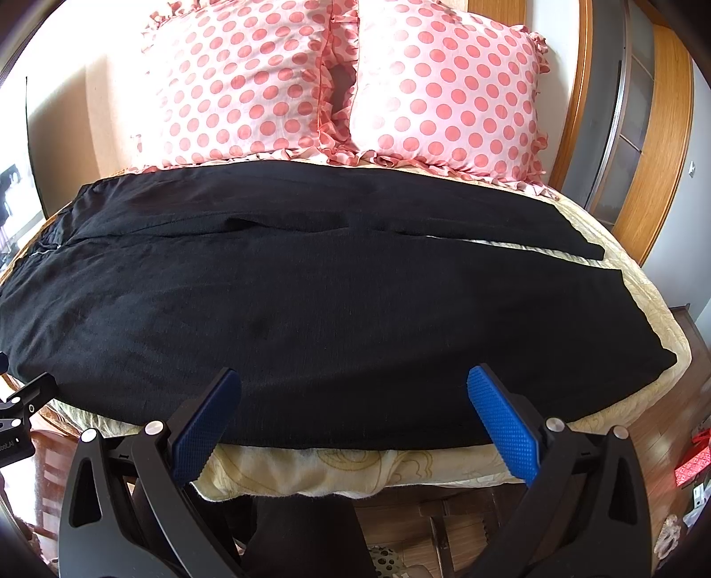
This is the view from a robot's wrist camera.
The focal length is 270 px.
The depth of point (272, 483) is 10.6 centimetres.
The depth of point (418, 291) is 19.8 centimetres.
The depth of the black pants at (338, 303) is 18.6 centimetres.
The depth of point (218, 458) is 10.6 centimetres.
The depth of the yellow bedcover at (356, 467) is 11.3 centimetres.
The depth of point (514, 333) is 17.3 centimetres.
